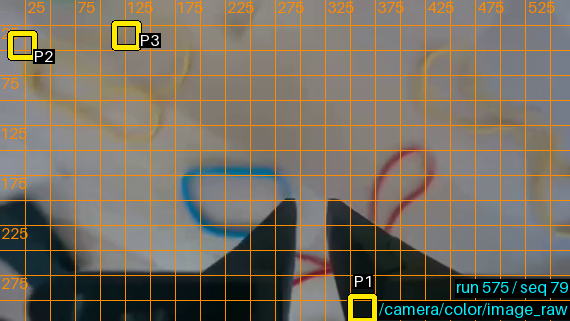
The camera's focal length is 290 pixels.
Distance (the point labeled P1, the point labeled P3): 150 mm.
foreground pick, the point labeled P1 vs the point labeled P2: The point labeled P1.
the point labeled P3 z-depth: 137 mm.
